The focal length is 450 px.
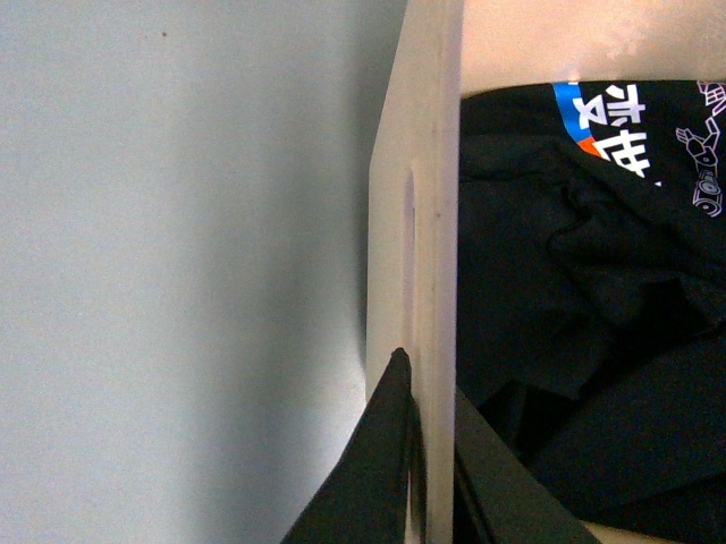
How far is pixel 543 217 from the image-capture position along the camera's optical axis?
0.745ft

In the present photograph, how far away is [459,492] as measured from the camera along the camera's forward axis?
0.07m

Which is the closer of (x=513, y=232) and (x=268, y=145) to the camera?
(x=513, y=232)

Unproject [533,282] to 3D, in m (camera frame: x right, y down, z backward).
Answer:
(0.085, 0.002, -0.225)

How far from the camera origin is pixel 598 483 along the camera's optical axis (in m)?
0.20

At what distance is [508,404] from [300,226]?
159 millimetres

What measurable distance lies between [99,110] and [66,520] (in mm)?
251

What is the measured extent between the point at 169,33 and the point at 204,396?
22.9cm

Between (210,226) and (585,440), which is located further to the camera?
(210,226)

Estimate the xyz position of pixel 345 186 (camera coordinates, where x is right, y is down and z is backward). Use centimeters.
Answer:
(-1.1, -5.7, -28.2)

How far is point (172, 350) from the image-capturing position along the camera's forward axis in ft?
0.91

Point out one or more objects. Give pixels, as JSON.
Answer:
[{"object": "slot handle", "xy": [408, 227]}]

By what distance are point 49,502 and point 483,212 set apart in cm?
30.3

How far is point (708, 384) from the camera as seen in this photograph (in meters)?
0.20

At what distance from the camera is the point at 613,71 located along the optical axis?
222 mm

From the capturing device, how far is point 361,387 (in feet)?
0.91

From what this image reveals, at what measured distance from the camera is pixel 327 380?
277 mm
